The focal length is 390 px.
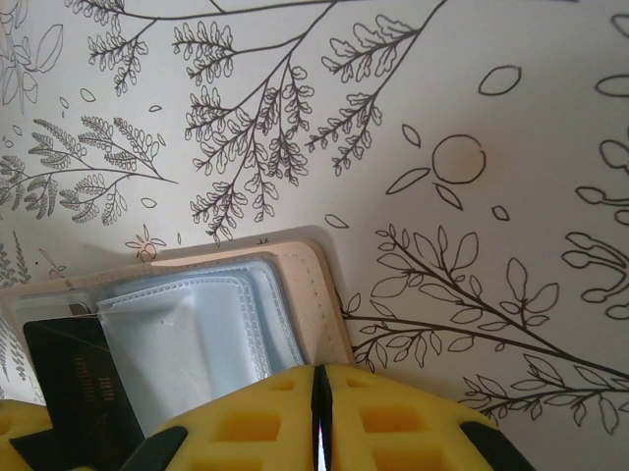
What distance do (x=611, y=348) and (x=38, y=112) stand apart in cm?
16.8

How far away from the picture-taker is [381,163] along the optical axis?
0.074 m

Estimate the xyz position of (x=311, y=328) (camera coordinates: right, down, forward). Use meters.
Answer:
(-0.001, 0.022, 0.091)

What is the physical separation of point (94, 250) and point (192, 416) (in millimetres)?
92

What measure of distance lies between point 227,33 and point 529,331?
8.6cm

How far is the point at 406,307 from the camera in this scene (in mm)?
80

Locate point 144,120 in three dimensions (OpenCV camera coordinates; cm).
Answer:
(-4.7, -3.1, 10.3)

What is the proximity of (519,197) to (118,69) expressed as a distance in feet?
0.341

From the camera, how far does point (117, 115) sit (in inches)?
4.27

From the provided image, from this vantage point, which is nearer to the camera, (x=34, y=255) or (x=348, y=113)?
(x=348, y=113)

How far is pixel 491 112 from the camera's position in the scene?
0.205 ft

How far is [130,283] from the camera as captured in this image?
0.119m

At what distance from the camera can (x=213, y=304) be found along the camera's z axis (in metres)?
0.101

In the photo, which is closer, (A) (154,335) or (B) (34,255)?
(A) (154,335)

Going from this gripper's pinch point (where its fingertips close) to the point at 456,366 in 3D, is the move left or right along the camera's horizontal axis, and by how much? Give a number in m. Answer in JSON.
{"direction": "right", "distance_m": 0.027}

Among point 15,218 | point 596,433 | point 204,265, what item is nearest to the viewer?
point 596,433

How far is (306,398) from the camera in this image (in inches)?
2.83

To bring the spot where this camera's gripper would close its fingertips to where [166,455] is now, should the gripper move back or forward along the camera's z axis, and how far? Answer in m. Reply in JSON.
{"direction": "back", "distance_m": 0.038}

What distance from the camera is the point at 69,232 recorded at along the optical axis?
139 mm

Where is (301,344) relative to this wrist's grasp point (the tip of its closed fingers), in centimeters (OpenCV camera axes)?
(-0.5, -0.9, 0.0)

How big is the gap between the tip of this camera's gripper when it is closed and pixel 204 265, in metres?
0.044

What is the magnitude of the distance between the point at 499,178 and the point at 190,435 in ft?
0.217

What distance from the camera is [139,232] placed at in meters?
0.118

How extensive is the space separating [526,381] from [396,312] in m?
0.027

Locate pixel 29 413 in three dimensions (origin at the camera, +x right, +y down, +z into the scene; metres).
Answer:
(-0.096, 0.060, 0.127)

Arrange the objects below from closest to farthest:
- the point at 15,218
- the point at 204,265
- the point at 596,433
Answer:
the point at 596,433 < the point at 204,265 < the point at 15,218
